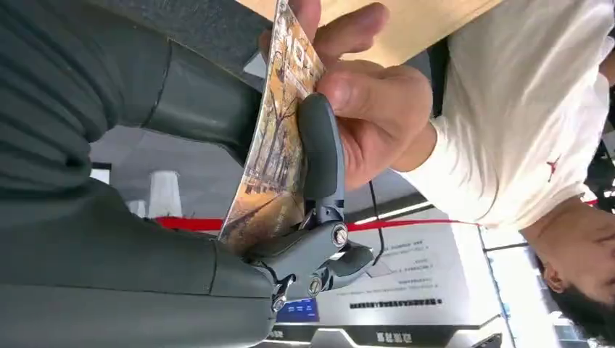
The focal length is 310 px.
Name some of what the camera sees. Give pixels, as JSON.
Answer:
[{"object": "card", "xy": [272, 145]}]

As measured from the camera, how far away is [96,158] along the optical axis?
74.41 inches
